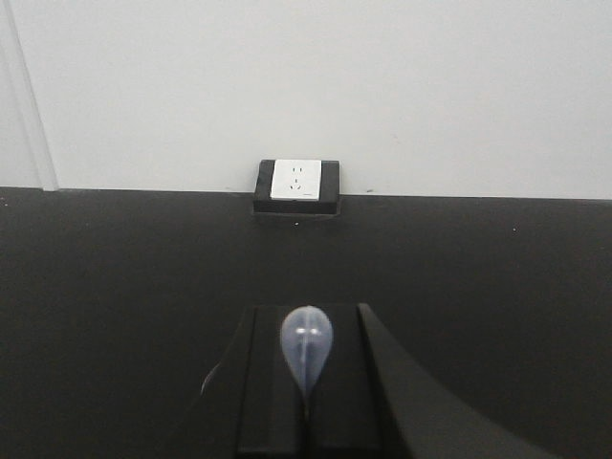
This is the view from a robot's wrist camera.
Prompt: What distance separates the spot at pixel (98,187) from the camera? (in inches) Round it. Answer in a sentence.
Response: Relative to the camera, the spot at pixel (98,187) sits at a depth of 37 in.

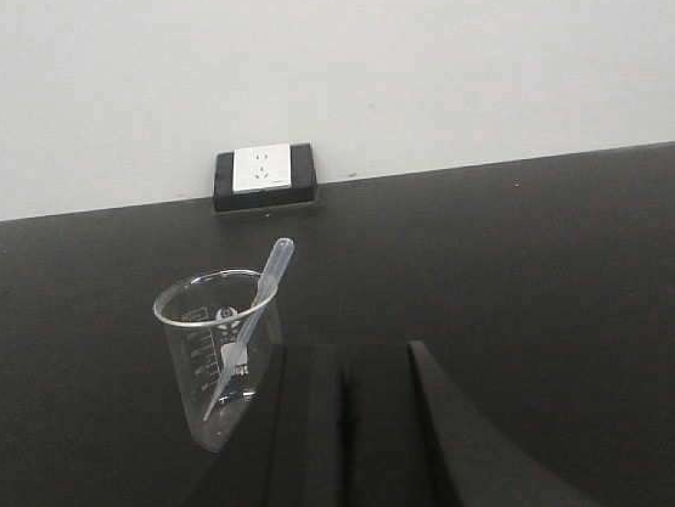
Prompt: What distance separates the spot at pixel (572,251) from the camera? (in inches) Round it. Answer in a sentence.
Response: Relative to the camera, the spot at pixel (572,251) sits at a depth of 23 in.

